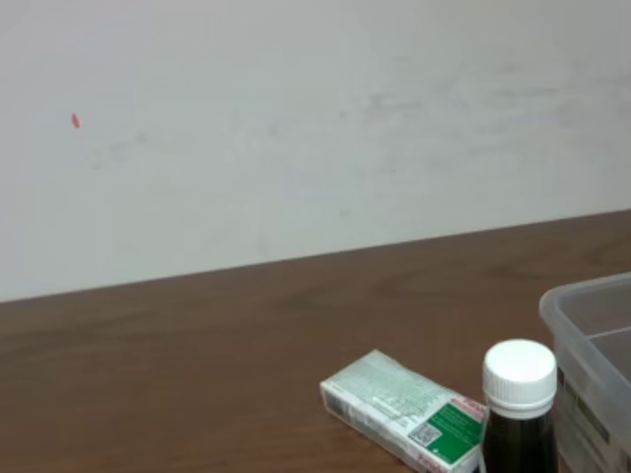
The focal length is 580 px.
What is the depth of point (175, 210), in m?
0.577
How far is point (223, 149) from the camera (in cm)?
55.4
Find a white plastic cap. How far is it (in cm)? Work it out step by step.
Location: (520, 367)
Opposite edges: (519, 339), (519, 417)
Size in pixels = 417 - 339 = 78 px
True size ≈ 3.2 cm
Depth = focal length · true size / size in pixels = 580 · 3.2 / 78 = 23.8 cm
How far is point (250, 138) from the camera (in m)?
0.553
